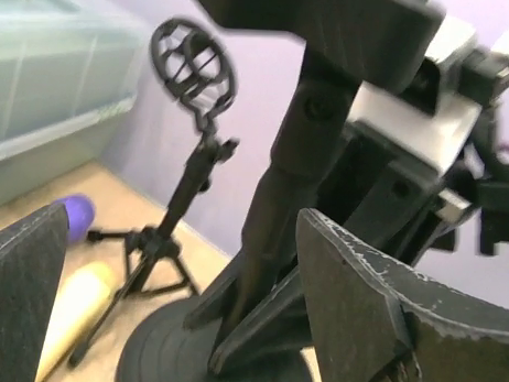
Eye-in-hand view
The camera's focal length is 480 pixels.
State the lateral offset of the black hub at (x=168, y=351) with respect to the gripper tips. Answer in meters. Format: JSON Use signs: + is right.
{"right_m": -0.011}
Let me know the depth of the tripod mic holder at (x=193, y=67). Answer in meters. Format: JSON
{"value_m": 0.410}
